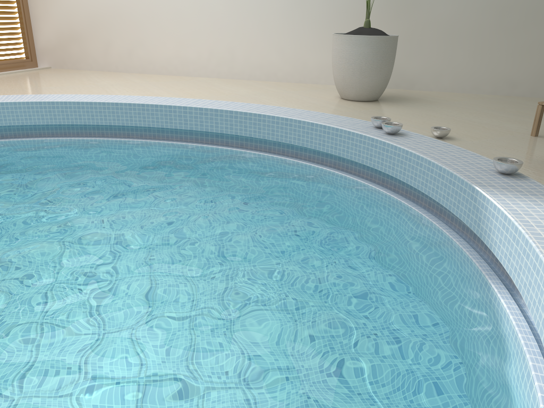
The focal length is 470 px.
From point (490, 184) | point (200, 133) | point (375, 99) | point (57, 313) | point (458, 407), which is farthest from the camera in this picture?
point (375, 99)

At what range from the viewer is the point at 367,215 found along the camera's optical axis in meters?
2.73

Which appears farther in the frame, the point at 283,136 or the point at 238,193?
the point at 283,136

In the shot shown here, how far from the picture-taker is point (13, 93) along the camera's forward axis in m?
4.81

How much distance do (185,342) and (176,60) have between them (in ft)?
17.8

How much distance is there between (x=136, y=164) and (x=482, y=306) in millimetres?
2585

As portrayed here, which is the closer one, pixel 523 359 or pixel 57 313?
pixel 523 359

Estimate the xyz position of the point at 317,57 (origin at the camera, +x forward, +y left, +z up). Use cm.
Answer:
(586, -57, 183)

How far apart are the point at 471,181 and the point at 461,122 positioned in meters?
1.91

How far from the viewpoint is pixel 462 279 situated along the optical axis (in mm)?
2082

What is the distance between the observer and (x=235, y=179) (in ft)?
10.7

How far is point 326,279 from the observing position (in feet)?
6.75

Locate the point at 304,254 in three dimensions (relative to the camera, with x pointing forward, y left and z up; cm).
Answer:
(227, -15, -24)

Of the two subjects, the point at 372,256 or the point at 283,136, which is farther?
the point at 283,136

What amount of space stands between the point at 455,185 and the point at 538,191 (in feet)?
1.23

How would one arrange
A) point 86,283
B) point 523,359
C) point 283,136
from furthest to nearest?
point 283,136 > point 86,283 > point 523,359

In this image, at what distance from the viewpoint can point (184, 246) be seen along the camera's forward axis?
232cm

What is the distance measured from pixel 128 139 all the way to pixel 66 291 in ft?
8.17

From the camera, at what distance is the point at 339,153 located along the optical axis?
3.39 meters

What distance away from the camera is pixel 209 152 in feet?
12.8

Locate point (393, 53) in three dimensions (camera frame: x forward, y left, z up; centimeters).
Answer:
(467, -121, 149)

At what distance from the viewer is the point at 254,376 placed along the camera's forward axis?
4.92ft

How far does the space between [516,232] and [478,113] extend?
290 cm
